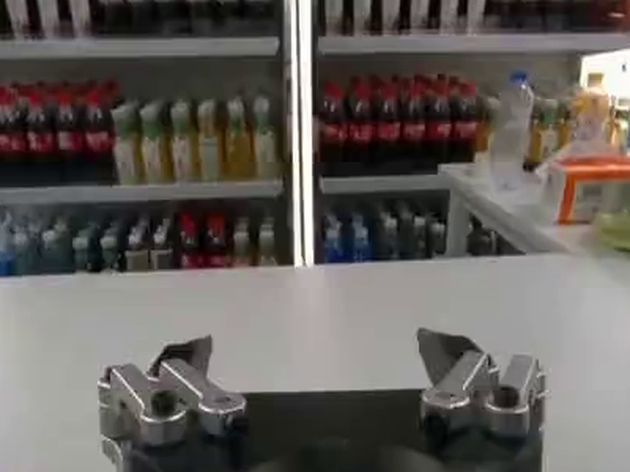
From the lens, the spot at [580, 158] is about 2.8 feet away.
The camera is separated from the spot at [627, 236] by 2.3 feet.
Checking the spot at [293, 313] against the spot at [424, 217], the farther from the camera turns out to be the spot at [424, 217].
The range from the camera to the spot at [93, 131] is 4.3 feet.
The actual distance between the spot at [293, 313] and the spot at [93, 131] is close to 3.3 feet.
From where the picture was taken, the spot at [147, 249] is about 4.6 feet away.
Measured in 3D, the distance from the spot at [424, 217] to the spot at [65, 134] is 3.2 feet.
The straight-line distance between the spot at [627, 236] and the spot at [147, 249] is 3.7 feet.
